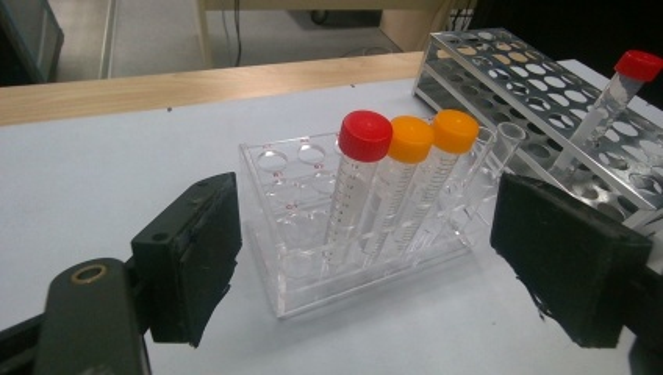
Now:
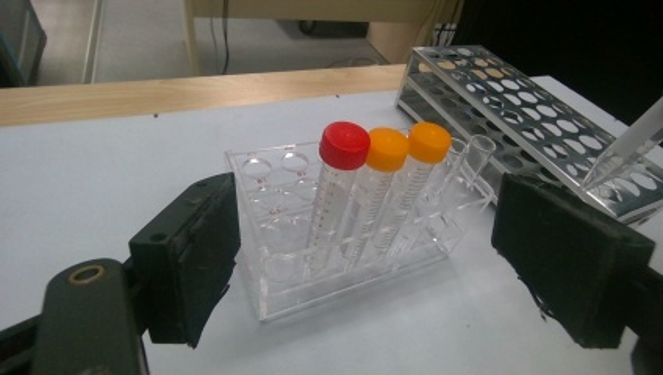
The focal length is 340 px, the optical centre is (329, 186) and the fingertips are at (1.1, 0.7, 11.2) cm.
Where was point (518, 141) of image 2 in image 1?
[544, 129]
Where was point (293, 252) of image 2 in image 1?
[311, 248]
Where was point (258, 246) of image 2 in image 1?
[275, 242]
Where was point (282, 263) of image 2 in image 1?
[299, 259]
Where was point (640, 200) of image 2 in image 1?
out of view
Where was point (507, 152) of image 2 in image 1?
[532, 141]
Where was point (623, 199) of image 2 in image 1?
[661, 189]
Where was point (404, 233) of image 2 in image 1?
[426, 227]
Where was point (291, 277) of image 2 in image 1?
[309, 273]
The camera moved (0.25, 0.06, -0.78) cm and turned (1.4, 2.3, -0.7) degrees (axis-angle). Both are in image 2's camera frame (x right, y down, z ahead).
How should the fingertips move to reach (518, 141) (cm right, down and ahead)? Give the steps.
In image 1: (544, 129)
Lens distortion: small
With the camera's turn undone = (544, 129) rotated by (-1.4, -2.3, 0.7) degrees = (525, 141)
Shift in x = 525 - 518 = 7 px, too small to triangulate
Depth by eye ~ 27.2 cm
Right of the camera = (x - centre x) * depth / focal length = (518 - 329) * 27.2 / 340 = 15.1 cm
Down from the camera = (y - centre y) * depth / focal length = (141 - 186) * 27.2 / 340 = -3.6 cm
From the fingertips = (right, down, depth) - fingertips = (15.1, -3.6, 27.2) - (1.1, 0.7, 11.2) = (14.0, -4.3, 16.0) cm
Between the fingers? no
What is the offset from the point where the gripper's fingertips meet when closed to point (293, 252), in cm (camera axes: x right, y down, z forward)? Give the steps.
In image 1: (311, 248)
Lens distortion: small
With the camera's turn undone = (311, 248) rotated by (-1.4, -2.3, 0.7) degrees = (296, 257)
Shift in y = 257 - 252 = 5 px, too small to triangulate
Depth by eye ~ 16.6 cm
Right of the camera = (x - centre x) * depth / focal length = (293 - 329) * 16.6 / 340 = -1.8 cm
Down from the camera = (y - centre y) * depth / focal length = (252 - 186) * 16.6 / 340 = 3.2 cm
From the fingertips = (right, down, depth) - fingertips = (-1.8, 3.2, 16.6) - (1.1, 0.7, 11.2) = (-2.9, 2.5, 5.4) cm
Between the fingers? no
